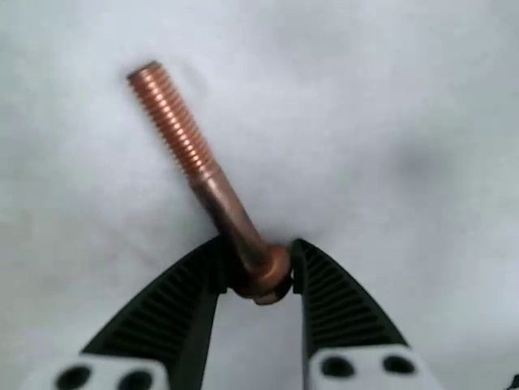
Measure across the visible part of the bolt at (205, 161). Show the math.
True size ≈ 8.5 cm
Endpoints: (155, 62), (276, 301)
Size in the image = sqrt((276 - 155)^2 + (301 - 62)^2) = 268 px
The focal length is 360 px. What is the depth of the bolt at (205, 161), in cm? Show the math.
Distance = focal length * true size / size in the image = 360 * 8.5 / 268 = 11.4 cm
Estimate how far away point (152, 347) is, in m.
0.08
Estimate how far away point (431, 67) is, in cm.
10.9
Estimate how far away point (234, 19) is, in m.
0.10
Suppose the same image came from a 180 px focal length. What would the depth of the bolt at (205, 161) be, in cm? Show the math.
Distance = focal length * true size / size in the image = 180 * 8.5 / 268 = 5.7 cm
